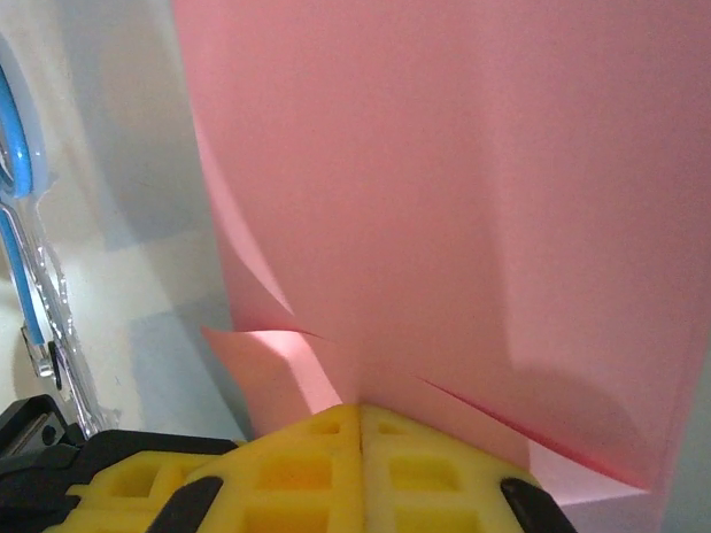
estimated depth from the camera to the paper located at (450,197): 6.2cm
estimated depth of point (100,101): 15.0cm
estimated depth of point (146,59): 11.5cm
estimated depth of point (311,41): 7.1cm
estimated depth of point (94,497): 10.3cm
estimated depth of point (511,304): 6.0cm
